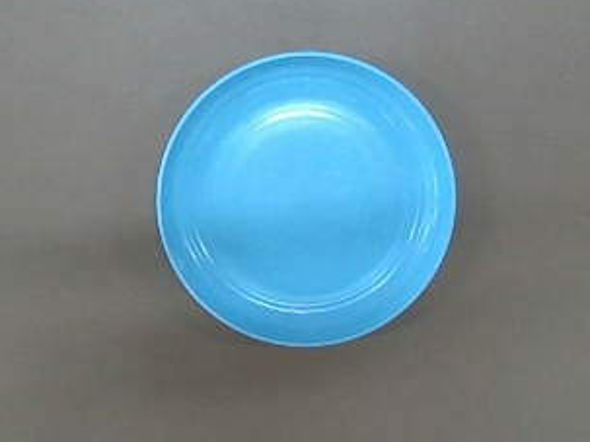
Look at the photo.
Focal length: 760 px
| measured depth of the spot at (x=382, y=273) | 525 mm |
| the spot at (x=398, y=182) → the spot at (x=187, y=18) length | 180 mm |
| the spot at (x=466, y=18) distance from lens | 508 mm |
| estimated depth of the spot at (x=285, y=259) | 523 mm |
